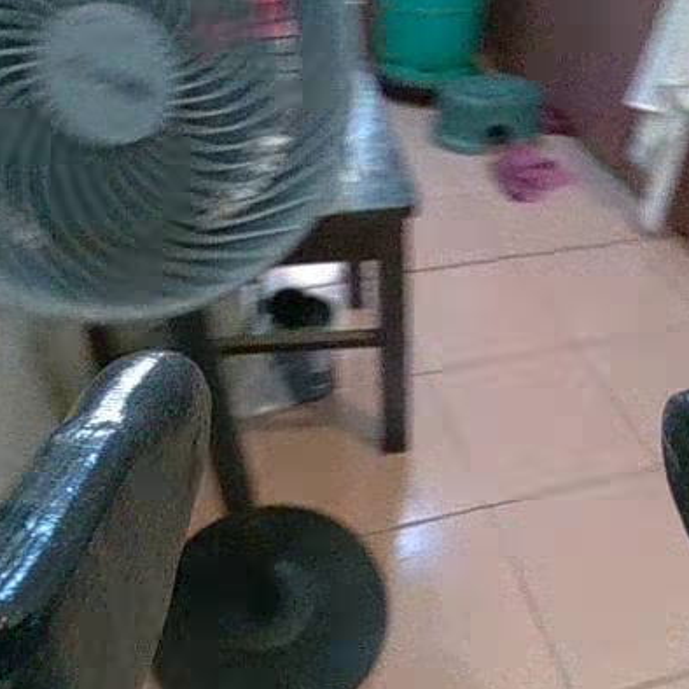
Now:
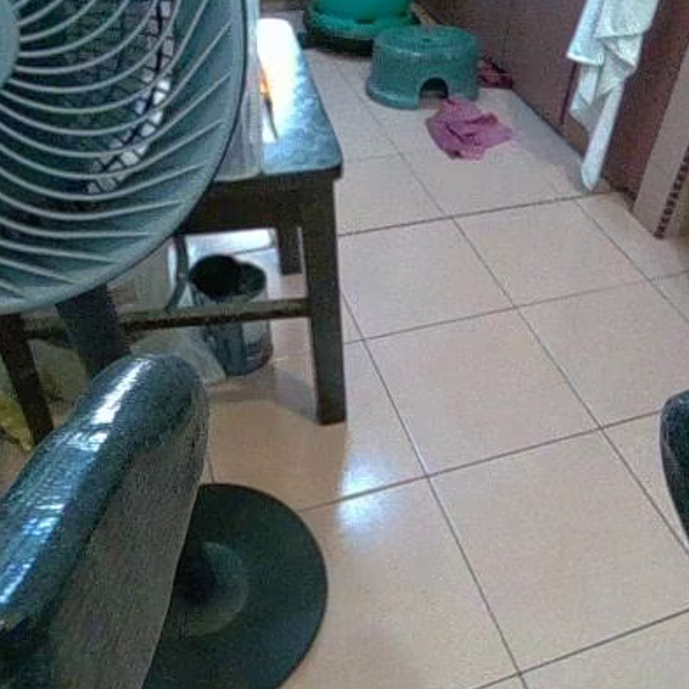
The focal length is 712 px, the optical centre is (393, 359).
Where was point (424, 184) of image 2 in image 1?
[486, 225]
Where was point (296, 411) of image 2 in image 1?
[361, 439]
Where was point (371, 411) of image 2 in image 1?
[434, 441]
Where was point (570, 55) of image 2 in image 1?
[630, 102]
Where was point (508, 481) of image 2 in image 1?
[567, 515]
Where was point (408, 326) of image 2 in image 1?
[469, 361]
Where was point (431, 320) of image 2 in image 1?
[492, 356]
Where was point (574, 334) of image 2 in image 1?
[634, 373]
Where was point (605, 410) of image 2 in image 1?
hidden
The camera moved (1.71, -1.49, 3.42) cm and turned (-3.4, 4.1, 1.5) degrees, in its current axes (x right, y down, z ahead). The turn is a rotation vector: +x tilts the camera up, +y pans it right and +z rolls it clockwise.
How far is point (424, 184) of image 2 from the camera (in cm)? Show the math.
In image 1: (486, 225)
Lens distortion: small
With the camera's turn undone = (486, 225) rotated by (3.4, -4.1, -1.5) degrees = (431, 180)
Disparity in x = 431 − 424 = 7 px, too small to triangulate
Depth by eye ≈ 133.7 cm
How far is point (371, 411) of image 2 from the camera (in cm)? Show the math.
In image 1: (434, 441)
Lens distortion: small
With the camera's turn undone = (434, 441) rotated by (3.4, -4.1, -1.5) degrees = (384, 398)
Disparity in x = 384 − 371 = 13 px
Pixels from centre = 384 − 393 = -9 px
Depth = (focal length × move right − pixels from centre × move ahead) / disparity = (712 × 1.71 − (-9) × 3.42) / 13 = (1217.52 − (-30.78)) / 13 = 1248.3 / 13 = 96.0 cm
